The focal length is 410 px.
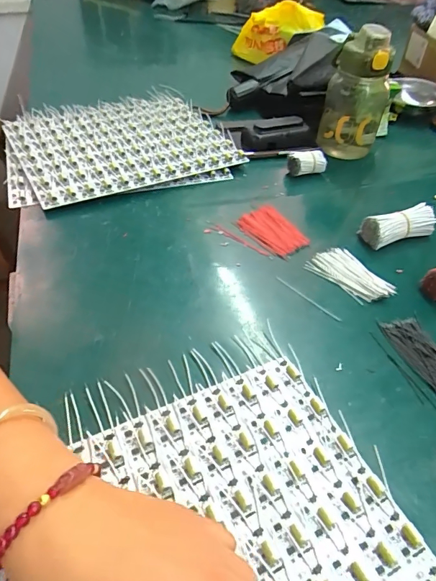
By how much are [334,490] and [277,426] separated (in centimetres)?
5.9

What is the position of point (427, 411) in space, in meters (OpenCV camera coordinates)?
(0.175, 0.101, 0.341)

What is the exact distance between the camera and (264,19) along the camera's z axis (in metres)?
0.799

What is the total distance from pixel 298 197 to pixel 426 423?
1.141 feet

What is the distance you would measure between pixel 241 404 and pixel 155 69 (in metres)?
1.162

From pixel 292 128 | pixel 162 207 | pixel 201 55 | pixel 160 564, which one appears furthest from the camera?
pixel 201 55

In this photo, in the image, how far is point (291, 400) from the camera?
342mm

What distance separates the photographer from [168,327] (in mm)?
389

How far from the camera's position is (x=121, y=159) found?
1.864 feet

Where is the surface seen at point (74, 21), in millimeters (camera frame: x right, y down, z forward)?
(-421, -788, 1212)

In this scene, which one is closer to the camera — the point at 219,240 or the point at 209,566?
the point at 209,566

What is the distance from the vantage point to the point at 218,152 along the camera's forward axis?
1.945 feet

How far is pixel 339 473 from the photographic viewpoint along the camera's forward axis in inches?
11.91

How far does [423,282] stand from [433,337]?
0.232ft

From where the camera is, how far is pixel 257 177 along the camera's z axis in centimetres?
59.0

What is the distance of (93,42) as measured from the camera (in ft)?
4.041

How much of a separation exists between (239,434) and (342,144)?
478 mm

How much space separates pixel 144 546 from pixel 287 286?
0.949ft

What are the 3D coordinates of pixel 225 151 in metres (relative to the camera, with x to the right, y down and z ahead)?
(0.011, -0.202, 0.597)

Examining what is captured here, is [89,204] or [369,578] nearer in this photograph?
[369,578]

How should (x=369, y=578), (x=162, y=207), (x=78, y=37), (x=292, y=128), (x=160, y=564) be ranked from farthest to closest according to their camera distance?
(x=78, y=37) → (x=292, y=128) → (x=162, y=207) → (x=369, y=578) → (x=160, y=564)

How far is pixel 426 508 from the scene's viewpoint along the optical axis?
289 mm

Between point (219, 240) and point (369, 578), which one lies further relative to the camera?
point (219, 240)
